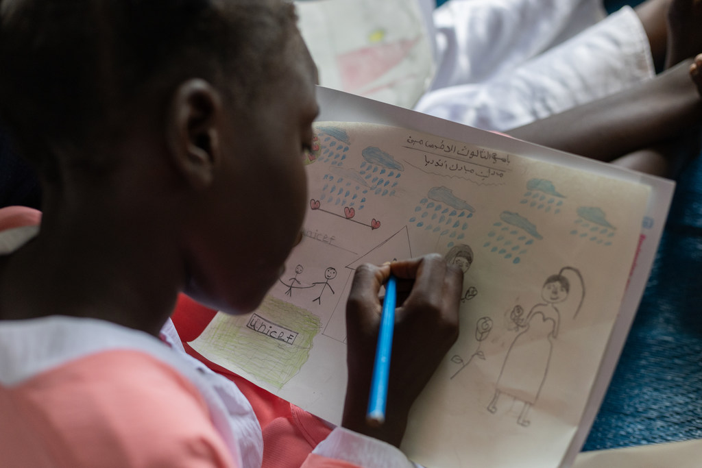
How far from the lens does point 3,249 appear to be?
385mm

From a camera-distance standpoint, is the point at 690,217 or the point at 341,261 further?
the point at 690,217

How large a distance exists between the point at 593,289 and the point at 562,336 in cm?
4

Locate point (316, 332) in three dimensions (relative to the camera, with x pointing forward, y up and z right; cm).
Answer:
(51, -9, -3)

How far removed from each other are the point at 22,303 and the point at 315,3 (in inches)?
31.4

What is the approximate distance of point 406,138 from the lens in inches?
19.6

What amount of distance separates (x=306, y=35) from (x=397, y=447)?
0.74 metres

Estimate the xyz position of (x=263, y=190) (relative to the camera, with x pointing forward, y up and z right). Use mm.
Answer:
(326, 26, -53)

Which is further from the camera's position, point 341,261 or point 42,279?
point 341,261

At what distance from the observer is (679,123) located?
63 centimetres

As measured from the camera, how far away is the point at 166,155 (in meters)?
0.30

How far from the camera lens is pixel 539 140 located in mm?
653

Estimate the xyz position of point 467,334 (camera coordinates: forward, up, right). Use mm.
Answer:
(444, -83, 96)

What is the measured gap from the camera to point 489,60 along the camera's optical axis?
947mm

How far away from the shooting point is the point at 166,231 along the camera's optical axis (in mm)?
323

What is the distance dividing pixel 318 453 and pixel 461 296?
0.17 metres

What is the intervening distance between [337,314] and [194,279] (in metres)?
0.17

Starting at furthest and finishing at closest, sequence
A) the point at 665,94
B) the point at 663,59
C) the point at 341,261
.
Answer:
the point at 663,59, the point at 665,94, the point at 341,261

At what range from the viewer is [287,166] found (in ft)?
1.08

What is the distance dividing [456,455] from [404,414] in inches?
2.1

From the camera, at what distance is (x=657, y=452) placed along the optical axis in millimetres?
544

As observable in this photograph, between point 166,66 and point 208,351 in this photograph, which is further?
point 208,351

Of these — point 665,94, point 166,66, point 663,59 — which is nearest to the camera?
point 166,66
